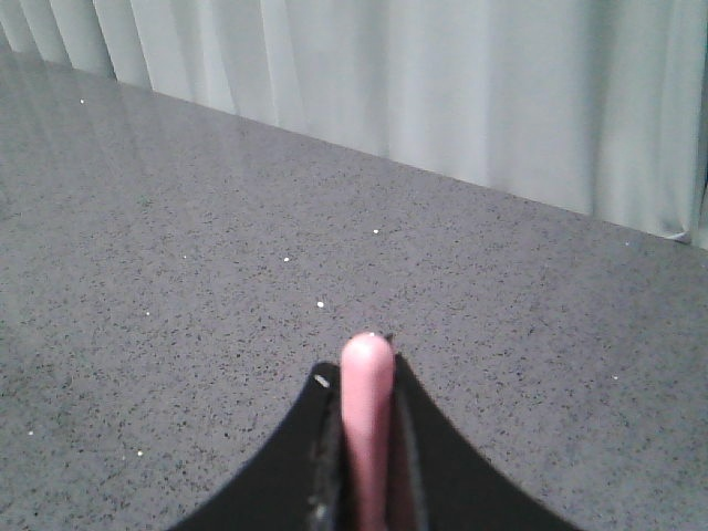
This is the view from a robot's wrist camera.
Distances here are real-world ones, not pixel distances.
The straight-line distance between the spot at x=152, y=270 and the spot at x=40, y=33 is 82.9 cm.
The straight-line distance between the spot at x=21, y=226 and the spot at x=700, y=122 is 66.1 cm.
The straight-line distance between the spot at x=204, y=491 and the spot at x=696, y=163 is 46.1 cm.
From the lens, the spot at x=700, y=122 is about 44.7 cm away.
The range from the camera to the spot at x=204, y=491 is 33.5 cm.
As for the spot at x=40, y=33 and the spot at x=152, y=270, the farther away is the spot at x=40, y=33.
